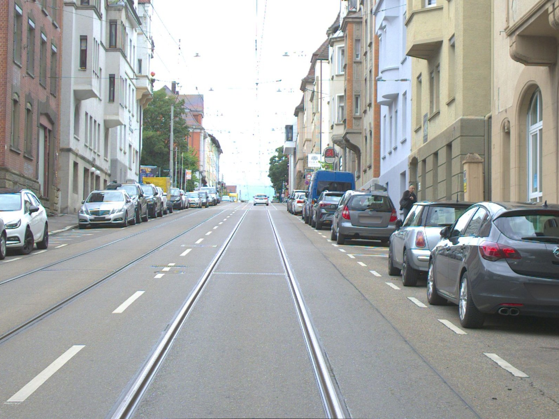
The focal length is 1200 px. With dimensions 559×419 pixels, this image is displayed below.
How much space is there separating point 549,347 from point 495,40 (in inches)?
911

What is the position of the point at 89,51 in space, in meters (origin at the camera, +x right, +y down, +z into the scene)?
(-9.47, -7.80, 59.44)

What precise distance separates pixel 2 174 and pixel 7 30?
5.24 meters

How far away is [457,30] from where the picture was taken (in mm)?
37049

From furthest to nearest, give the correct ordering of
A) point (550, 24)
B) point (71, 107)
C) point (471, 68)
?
point (71, 107), point (471, 68), point (550, 24)

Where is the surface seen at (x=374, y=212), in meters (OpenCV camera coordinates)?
(2.69, 0.07, 34.12)

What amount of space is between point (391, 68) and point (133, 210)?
14.5 m

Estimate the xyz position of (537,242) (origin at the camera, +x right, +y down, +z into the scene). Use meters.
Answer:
(2.77, 0.35, 12.88)

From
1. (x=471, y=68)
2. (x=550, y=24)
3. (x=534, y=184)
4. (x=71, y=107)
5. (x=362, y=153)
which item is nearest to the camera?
(x=550, y=24)

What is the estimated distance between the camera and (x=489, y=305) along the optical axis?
13187 millimetres

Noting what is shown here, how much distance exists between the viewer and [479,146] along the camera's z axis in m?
34.1

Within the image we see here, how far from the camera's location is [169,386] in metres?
9.45

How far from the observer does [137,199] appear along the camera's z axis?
4679 centimetres

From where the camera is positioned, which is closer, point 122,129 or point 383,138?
point 383,138

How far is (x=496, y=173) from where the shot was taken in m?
34.0

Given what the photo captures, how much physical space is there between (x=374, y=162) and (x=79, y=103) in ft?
55.1

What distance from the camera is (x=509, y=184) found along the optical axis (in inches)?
1138

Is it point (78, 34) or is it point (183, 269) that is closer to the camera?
point (183, 269)

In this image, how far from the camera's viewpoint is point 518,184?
28692 millimetres

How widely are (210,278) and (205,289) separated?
7.35 ft

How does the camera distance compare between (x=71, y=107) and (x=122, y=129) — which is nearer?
(x=71, y=107)

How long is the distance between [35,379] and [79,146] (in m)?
49.6

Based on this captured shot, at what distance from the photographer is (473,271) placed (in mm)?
13698
